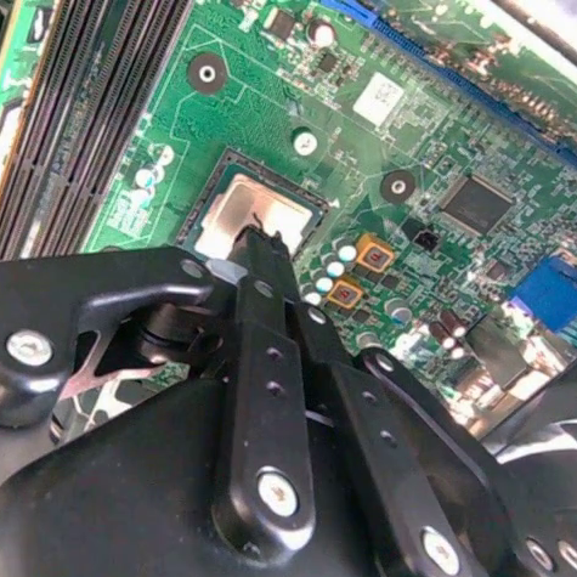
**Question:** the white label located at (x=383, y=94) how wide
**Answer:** My estimate is 1.1 cm.

